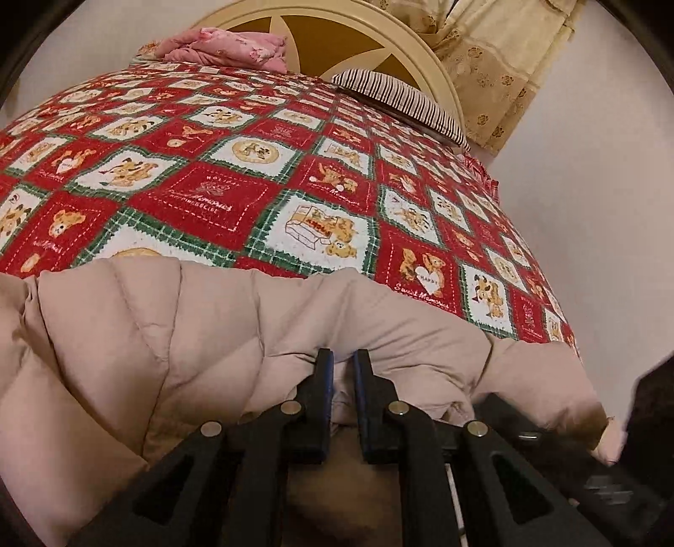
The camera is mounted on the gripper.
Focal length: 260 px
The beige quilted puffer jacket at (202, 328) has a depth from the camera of 9.3cm.
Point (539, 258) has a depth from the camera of 117.8cm.
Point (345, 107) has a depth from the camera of 60.6cm.
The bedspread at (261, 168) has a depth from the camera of 21.0cm.
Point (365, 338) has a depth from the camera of 12.3cm.
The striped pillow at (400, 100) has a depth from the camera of 78.2cm.
